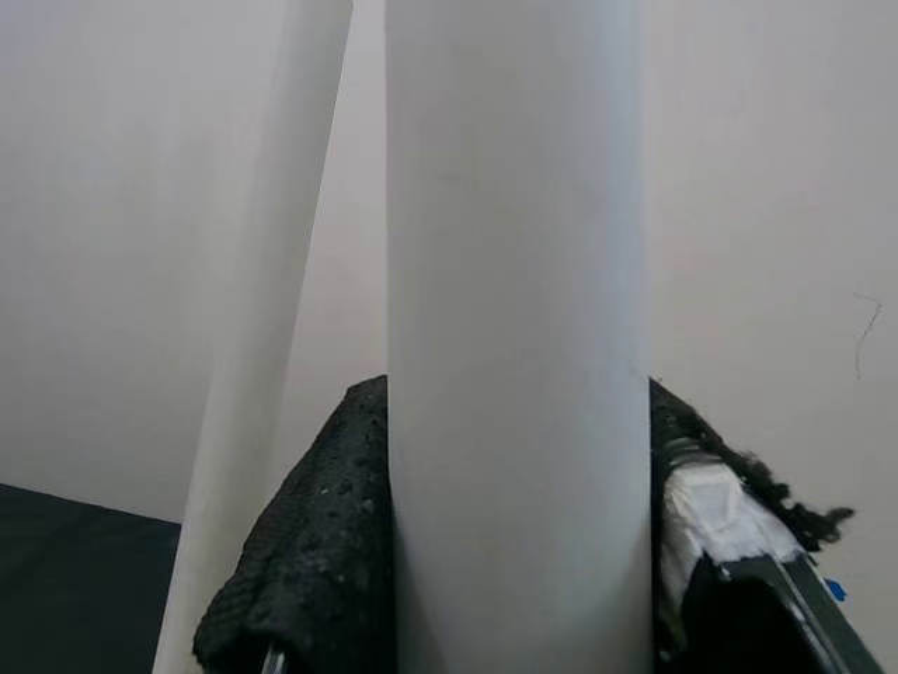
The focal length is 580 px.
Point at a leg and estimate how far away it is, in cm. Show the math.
Location: (517, 350)
Edges: (388, 340), (641, 334)
Size in the image = √((641 - 388)² + (340 - 334)²) = 253 px
True size ≈ 2.8 cm
Distance = focal length × true size / size in the image = 580 × 2.8 / 253 = 6.4 cm
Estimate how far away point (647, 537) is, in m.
0.07
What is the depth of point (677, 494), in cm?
6.3
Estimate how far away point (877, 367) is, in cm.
45.2
